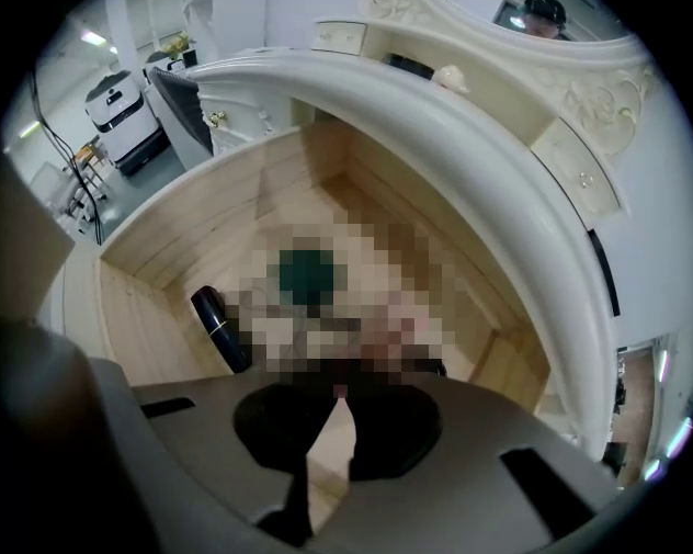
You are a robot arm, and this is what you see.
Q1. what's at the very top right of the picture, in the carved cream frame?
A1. a mirror

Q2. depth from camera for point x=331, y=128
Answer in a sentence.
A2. It's roughly 4.9 in from the lens.

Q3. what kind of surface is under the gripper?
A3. it's the bare, light wooden bottom of an open drawer.

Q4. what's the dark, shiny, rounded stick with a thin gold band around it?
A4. a dark cosmetic-style tube

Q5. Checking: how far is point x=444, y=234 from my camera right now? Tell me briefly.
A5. 5.9 in from the camera.

